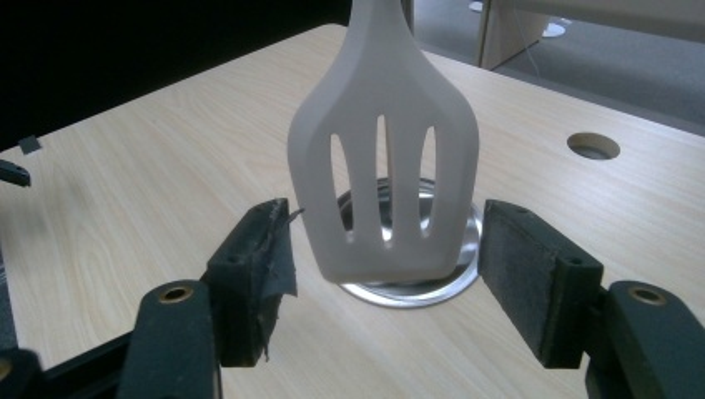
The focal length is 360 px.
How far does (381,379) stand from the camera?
9.23 inches

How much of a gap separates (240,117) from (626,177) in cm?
44.5

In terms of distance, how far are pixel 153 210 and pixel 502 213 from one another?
1.214 feet

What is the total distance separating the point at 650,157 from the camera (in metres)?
0.361

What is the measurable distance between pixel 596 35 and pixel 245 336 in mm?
2599

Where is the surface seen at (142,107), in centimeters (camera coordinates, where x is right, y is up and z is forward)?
(-31.1, 13.6, 53.2)

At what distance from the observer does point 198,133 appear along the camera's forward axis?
465mm

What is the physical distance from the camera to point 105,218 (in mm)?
368

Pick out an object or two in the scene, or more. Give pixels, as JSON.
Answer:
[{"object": "slotted spatula blade", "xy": [386, 167]}]

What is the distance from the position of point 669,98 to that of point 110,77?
2022 millimetres

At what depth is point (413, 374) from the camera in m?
0.235

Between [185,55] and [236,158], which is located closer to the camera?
[236,158]

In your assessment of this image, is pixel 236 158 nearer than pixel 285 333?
No

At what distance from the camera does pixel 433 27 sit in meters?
2.332

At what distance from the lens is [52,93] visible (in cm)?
62.4

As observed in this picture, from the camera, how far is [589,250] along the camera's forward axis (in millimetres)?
289

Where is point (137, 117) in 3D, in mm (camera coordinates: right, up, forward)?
(-306, 117, 512)

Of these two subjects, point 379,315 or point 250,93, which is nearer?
point 379,315
